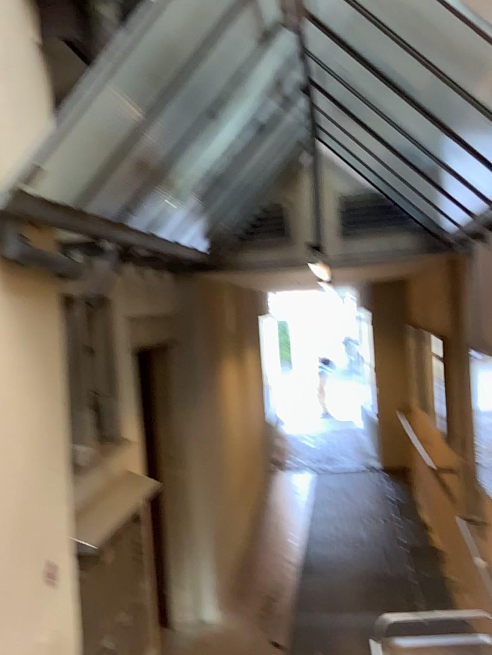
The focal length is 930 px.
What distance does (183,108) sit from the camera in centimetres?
338

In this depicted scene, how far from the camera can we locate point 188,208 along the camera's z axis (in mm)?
4366

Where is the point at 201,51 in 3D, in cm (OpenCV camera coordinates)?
(-15, -92, 315)

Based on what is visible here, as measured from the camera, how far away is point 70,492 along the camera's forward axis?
3.38m

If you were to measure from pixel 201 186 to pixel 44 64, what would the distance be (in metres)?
1.15

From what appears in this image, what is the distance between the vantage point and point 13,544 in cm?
276

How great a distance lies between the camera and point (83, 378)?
4.56 metres

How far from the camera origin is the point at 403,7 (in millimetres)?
2728

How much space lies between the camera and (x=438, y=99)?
3.14 metres

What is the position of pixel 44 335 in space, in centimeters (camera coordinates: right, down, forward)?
(-69, 3, 316)

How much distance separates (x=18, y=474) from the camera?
284 centimetres

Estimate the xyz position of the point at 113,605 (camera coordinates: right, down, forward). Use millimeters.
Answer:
(-600, 1271, 4170)

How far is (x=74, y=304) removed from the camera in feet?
14.9
